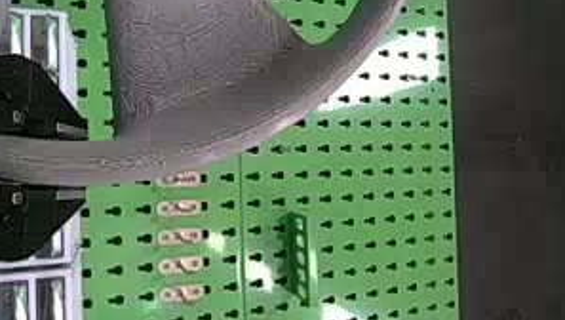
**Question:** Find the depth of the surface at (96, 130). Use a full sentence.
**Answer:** The distance between the lens and the surface at (96, 130) is 655 millimetres.

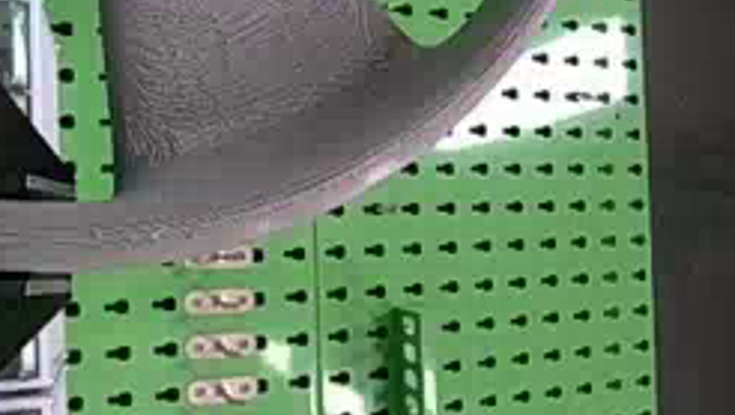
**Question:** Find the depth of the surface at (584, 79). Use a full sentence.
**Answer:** The distance between the lens and the surface at (584, 79) is 895 millimetres.

